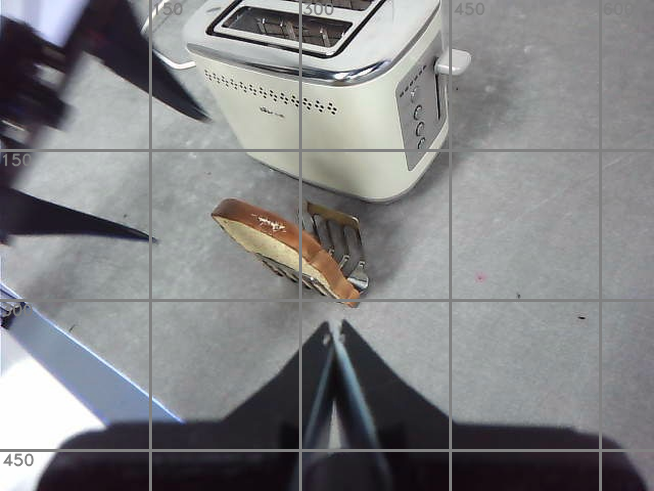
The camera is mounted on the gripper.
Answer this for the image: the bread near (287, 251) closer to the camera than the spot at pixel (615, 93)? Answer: yes
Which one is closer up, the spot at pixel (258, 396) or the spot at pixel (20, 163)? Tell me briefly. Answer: The spot at pixel (258, 396) is in front.
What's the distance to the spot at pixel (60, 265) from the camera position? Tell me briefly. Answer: Close to 0.581 metres.
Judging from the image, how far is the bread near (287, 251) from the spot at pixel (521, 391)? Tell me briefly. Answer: Best guess: 0.221 metres.
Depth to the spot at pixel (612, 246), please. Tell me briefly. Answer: Roughly 0.423 metres.
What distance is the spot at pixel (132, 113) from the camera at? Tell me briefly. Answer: 0.728 metres.
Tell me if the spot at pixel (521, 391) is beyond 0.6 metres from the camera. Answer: no
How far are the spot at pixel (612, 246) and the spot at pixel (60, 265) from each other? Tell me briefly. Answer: Roughly 0.619 metres in a straight line.
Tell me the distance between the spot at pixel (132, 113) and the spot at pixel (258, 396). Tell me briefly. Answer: roughly 0.747 metres
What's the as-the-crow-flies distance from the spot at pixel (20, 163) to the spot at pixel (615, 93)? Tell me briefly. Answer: Roughly 0.566 metres.
